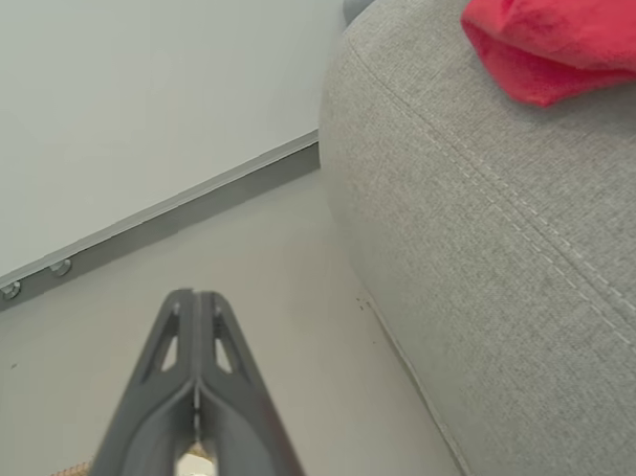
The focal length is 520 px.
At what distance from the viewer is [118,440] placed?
0.210 feet

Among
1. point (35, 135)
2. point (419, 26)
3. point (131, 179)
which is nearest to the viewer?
point (419, 26)

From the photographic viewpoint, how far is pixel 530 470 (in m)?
0.241

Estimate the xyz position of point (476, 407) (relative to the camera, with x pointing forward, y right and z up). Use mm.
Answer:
(279, 76, -85)

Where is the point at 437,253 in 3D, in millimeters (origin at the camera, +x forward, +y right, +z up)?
(279, 56, -8)

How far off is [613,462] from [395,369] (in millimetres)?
367

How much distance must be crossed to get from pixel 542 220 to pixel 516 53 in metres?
0.073

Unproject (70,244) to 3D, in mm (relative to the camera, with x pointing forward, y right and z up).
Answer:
(724, -370, -8)

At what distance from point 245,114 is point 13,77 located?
0.977 ft

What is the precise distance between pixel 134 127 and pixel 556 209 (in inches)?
21.46

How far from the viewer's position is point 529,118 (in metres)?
0.257

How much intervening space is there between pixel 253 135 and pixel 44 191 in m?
0.302

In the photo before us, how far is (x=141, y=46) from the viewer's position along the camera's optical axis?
590 mm

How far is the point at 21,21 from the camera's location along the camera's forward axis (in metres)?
0.521

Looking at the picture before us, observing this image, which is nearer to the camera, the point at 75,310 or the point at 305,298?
the point at 305,298

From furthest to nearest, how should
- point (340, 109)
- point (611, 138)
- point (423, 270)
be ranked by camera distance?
point (340, 109), point (423, 270), point (611, 138)

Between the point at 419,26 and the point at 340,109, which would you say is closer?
the point at 419,26

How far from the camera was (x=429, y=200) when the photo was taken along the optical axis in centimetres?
28.6

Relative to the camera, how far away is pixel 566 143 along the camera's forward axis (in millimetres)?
241

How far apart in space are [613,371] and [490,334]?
0.174 ft

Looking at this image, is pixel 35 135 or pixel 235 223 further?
pixel 235 223

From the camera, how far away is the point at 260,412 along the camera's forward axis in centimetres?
7.2

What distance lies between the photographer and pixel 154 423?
68 mm
